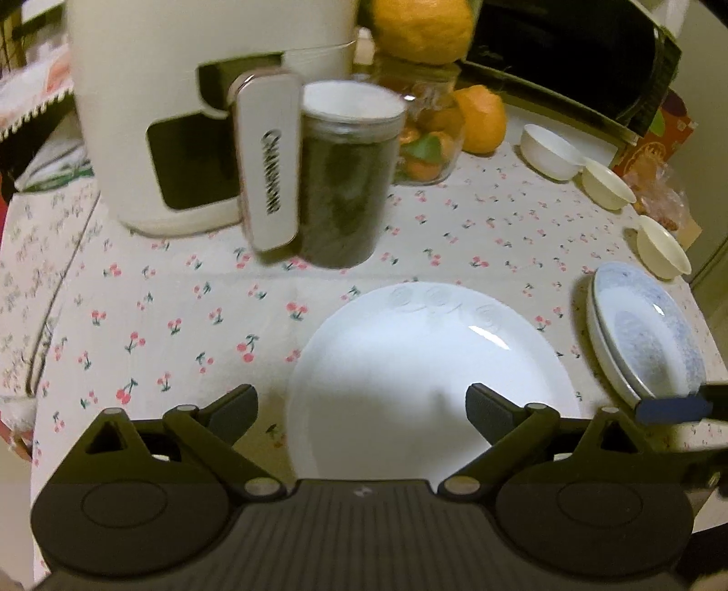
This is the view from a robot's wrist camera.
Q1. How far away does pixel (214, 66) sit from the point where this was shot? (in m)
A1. 0.146 m.

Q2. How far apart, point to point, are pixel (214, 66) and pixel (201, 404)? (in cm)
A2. 20.0 cm.

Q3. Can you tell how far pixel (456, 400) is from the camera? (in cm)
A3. 20.1 cm.

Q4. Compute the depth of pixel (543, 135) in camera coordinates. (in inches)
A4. 17.6 in.

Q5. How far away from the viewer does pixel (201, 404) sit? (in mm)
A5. 177 mm.

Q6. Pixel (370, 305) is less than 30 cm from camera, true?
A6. Yes.

